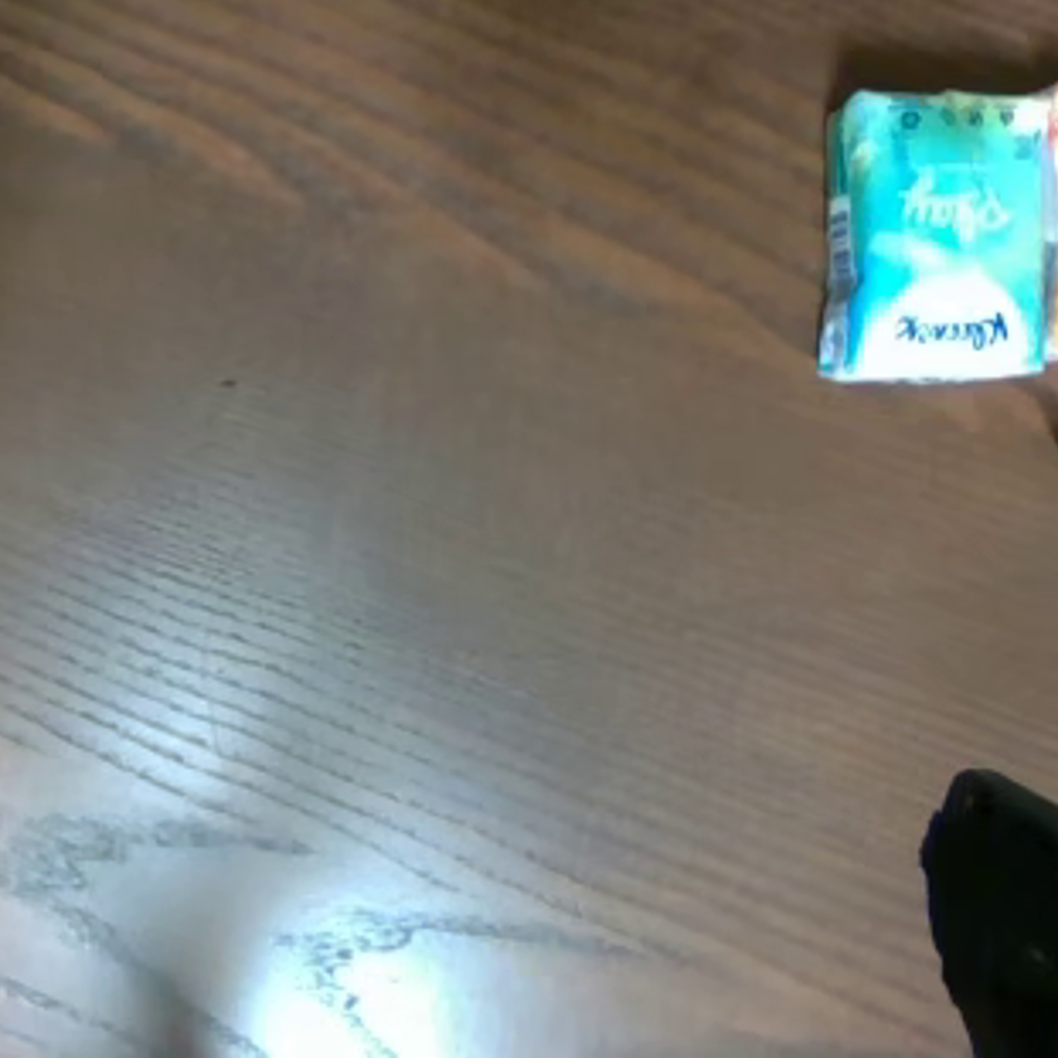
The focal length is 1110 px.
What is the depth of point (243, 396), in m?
0.326
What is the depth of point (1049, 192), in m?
0.281
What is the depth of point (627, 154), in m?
0.316
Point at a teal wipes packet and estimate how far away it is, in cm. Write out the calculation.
Pixel: (937, 158)
Edge pixels: (935, 96), (935, 379)
Size in the image = 379 − 96 = 283 px
Physical size ≈ 7.3 cm
Depth = focal length × physical size ÷ size in the image = 1110 × 7.3 ÷ 283 = 28.6 cm
